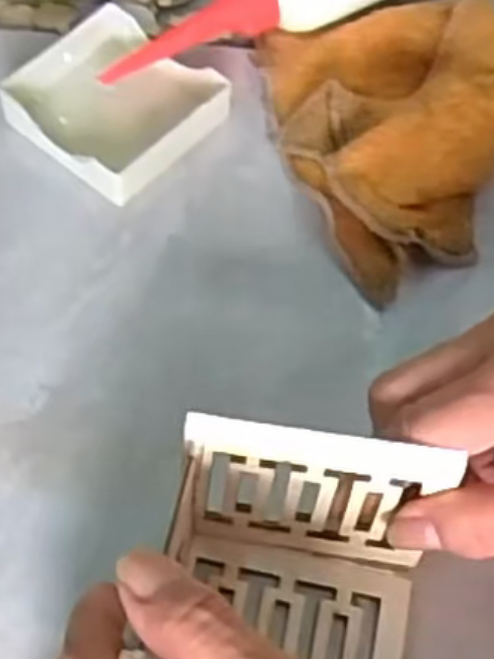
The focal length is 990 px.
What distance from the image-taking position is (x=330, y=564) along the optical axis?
332 mm

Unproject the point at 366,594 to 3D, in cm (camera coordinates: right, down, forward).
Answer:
(4.0, 8.9, 32.8)

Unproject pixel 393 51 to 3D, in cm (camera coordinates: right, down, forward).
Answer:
(6.2, -12.0, 45.7)

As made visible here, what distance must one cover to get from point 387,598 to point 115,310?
15.2cm

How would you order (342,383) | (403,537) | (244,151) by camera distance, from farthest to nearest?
(244,151), (342,383), (403,537)

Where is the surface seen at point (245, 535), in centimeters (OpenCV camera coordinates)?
(0.0, 7.1, 33.4)

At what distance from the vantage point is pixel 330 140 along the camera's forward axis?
426mm

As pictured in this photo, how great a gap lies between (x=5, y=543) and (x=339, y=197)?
188mm

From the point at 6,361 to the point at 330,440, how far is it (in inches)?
5.72

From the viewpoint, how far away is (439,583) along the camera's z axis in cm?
33.6

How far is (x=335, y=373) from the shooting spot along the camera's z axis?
0.376m

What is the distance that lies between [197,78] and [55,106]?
0.208ft

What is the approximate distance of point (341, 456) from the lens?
0.962 ft

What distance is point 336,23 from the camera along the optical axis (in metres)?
0.468

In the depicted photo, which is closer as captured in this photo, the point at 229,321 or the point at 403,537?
the point at 403,537

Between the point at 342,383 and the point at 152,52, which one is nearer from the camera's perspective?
the point at 342,383

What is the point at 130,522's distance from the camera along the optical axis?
1.115 ft

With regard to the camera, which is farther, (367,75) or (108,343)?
(367,75)

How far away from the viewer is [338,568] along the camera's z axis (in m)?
0.331

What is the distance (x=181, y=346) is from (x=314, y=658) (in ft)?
0.422

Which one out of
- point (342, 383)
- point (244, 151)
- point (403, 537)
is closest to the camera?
point (403, 537)

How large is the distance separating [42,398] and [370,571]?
0.136 meters

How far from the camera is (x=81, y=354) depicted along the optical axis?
0.378 metres
